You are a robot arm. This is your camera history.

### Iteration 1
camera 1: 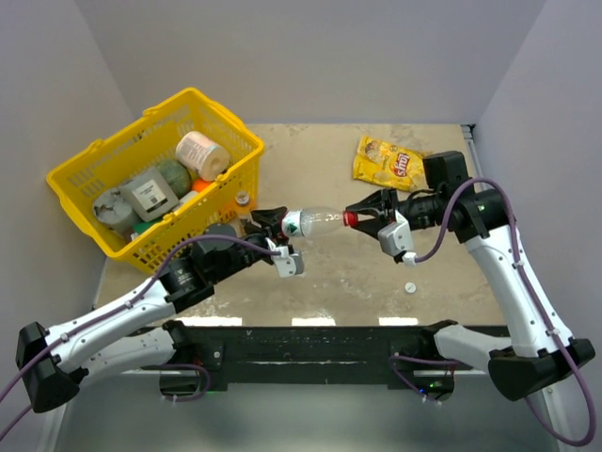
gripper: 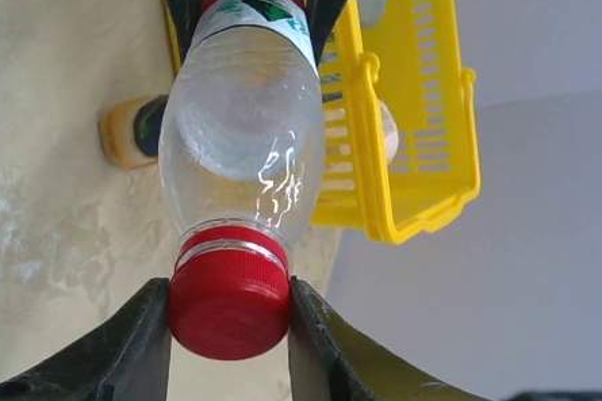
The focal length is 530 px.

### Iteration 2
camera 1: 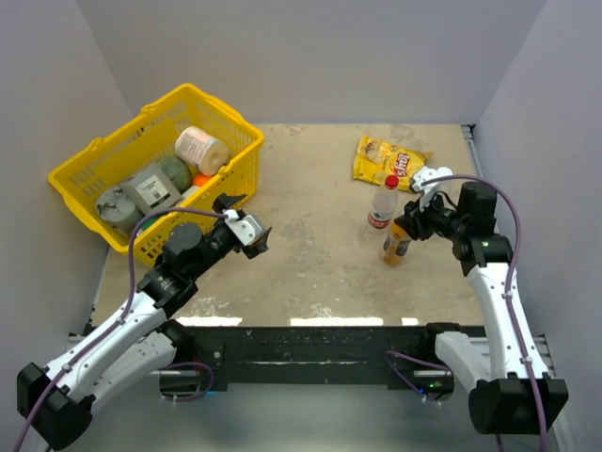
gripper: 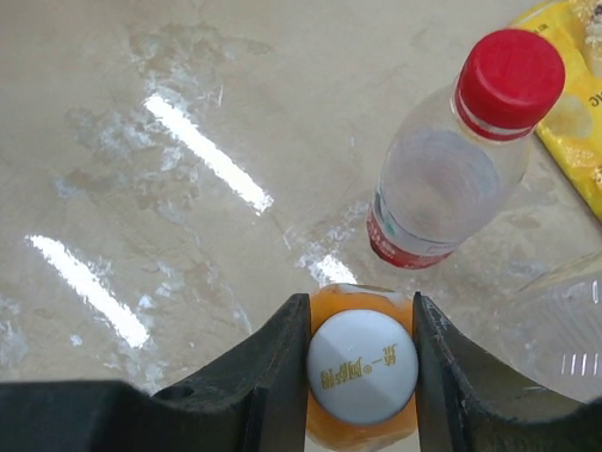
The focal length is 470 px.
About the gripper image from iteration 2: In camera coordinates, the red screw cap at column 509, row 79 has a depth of 14.4 cm.
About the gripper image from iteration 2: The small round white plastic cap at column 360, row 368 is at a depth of 12.1 cm.
